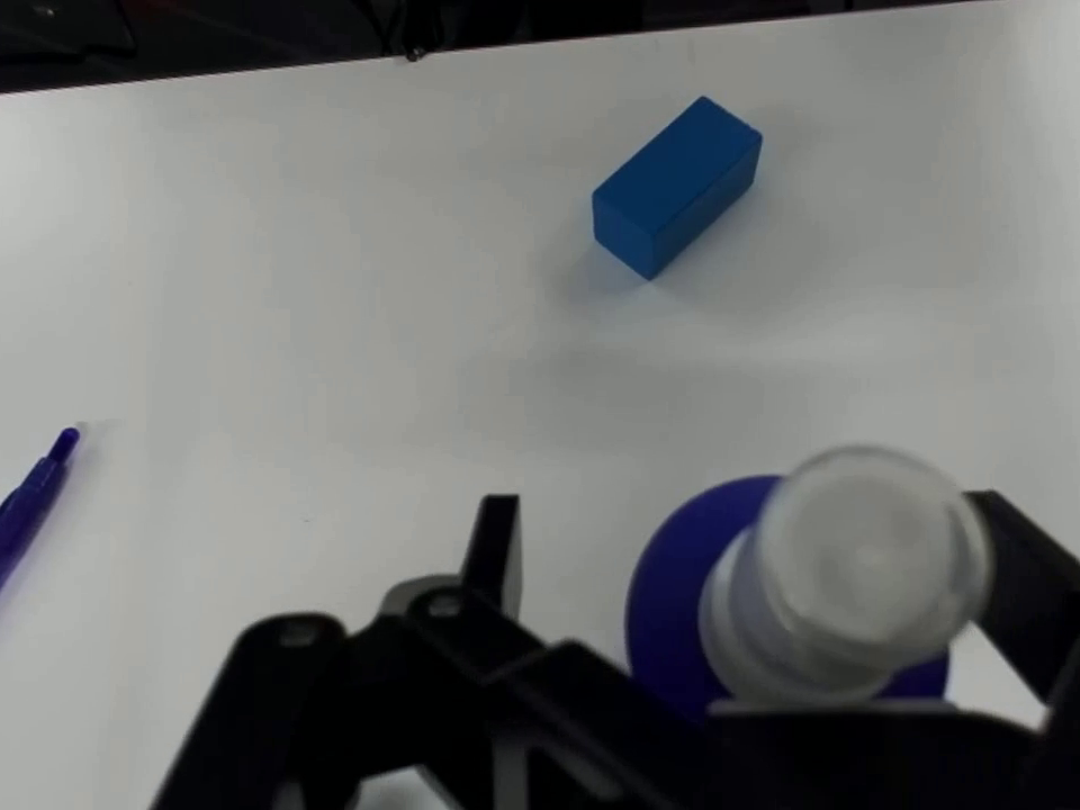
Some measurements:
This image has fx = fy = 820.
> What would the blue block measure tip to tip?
The length of the blue block is about 6.7 centimetres.
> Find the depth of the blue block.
The z-distance from the camera to the blue block is 29.6 centimetres.
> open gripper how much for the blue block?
The blue block is approximately 3.7 centimetres in width.
